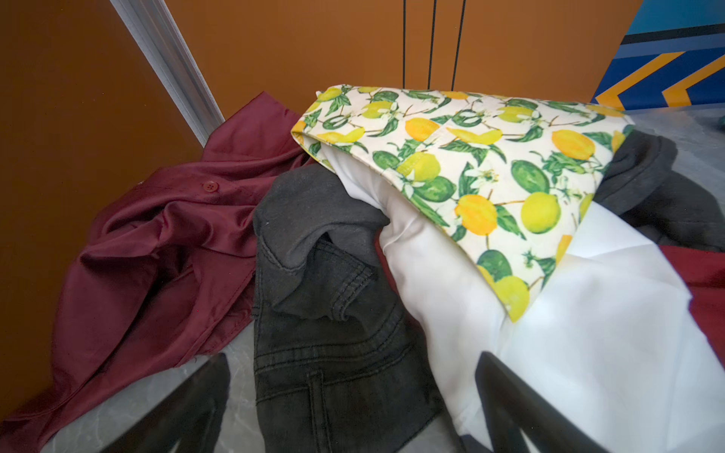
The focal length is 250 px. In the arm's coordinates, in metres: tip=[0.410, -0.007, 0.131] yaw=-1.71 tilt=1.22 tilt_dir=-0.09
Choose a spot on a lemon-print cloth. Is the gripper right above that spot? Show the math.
Lemon-print cloth: pixel (497, 164)
Where the gripper would land: (370, 413)
Gap right in the picture: about 0.088 m
Gap up in the picture: about 0.098 m
Picture right, in the arm's axes = (cos(yaw), sin(yaw)) = (cos(-1.71), sin(-1.71)) = (-0.139, -0.990)
Picture up, in the arm's axes = (-sin(yaw), cos(yaw)) = (0.990, -0.139)
Move = gap right * picture right + gap up * picture up = 0.088 * (-0.139, -0.990) + 0.098 * (0.990, -0.139) = (0.085, -0.101) m
New position = tip + move = (0.410, -0.007) + (0.085, -0.101) = (0.495, -0.108) m
Length of the move = sqrt(0.085^2 + (-0.101)^2) = 0.132 m
Lined up (within 0.02 m)? 0.132 >= 0.02, so no
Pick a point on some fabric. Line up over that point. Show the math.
Fabric: pixel (608, 348)
Where the gripper would land: (370, 413)
Gap right in the picture: about 0.130 m
Gap up in the picture: about 0.016 m
Picture right, in the arm's axes = (cos(yaw), sin(yaw)) = (cos(-1.71), sin(-1.71)) = (-0.139, -0.990)
Picture up, in the arm's axes = (-sin(yaw), cos(yaw)) = (0.990, -0.139)
Move = gap right * picture right + gap up * picture up = 0.130 * (-0.139, -0.990) + 0.016 * (0.990, -0.139) = (-0.002, -0.131) m
New position = tip + move = (0.410, -0.007) + (-0.002, -0.131) = (0.408, -0.138) m
Length of the move = sqrt((-0.002)^2 + (-0.131)^2) = 0.131 m
Lined up to begin with (within 0.02 m)? 0.131 >= 0.02, so no
